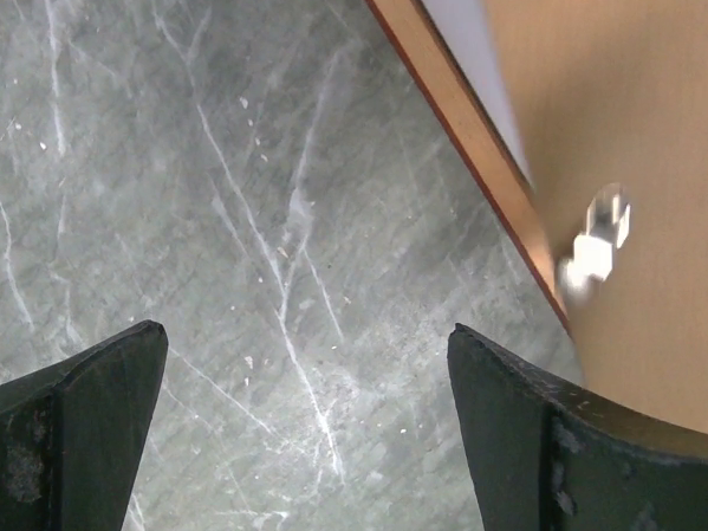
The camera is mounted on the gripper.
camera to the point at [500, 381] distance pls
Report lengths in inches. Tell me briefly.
It's about 4.1 in away.
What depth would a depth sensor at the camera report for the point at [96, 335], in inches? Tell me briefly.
About 11.3 in from the camera.
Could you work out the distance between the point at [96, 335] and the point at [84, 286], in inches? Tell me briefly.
My estimate is 1.2 in.
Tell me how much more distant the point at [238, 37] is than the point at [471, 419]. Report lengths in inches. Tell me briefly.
Around 5.2 in, I think.
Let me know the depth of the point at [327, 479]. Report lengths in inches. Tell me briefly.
The camera is 12.4 in from the point at [327, 479].
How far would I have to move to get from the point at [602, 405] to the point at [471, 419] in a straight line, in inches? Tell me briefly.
I'd say 1.6 in.
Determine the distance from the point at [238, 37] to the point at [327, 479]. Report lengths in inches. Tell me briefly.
roughly 10.2 in
